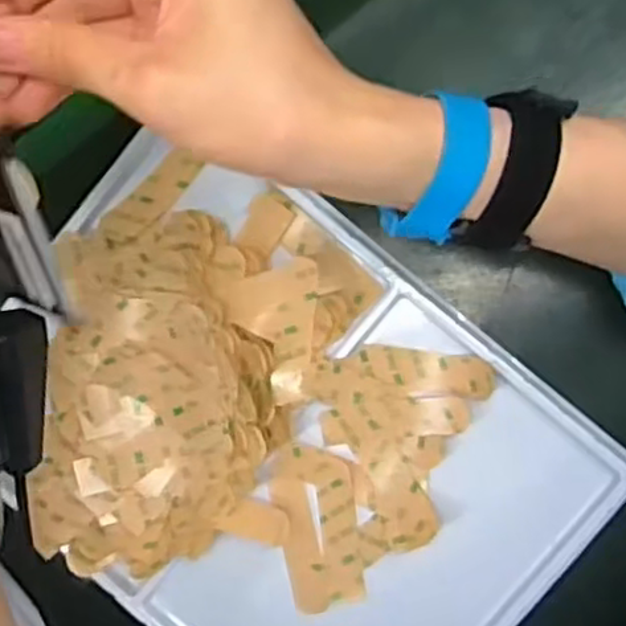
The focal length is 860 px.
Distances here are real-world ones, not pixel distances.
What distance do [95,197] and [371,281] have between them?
15.7cm

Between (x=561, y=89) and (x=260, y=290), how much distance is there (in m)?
0.195

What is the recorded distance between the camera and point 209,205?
474mm

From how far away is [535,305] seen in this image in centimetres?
45.2

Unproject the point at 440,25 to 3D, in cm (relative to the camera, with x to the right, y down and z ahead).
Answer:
(6.9, -15.5, 46.0)

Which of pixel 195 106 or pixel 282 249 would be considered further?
pixel 282 249

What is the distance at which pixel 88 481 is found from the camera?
469mm

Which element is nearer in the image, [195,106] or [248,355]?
[195,106]

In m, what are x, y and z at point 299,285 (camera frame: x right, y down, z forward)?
(-0.006, -0.015, 0.453)

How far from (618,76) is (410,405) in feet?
0.681

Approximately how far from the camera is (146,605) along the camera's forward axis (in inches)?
18.99

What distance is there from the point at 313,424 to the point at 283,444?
25mm

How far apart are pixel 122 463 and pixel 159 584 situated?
77mm

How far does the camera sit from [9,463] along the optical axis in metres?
0.388

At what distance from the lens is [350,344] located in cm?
45.3

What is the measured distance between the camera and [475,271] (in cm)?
45.4

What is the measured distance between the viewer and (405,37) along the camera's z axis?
18.17 inches

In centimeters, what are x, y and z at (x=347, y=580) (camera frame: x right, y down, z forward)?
(1.9, 14.7, 46.8)

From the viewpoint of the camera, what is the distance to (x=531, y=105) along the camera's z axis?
1.022 ft

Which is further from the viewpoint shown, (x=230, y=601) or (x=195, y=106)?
(x=230, y=601)

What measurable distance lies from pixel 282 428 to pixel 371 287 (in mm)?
88
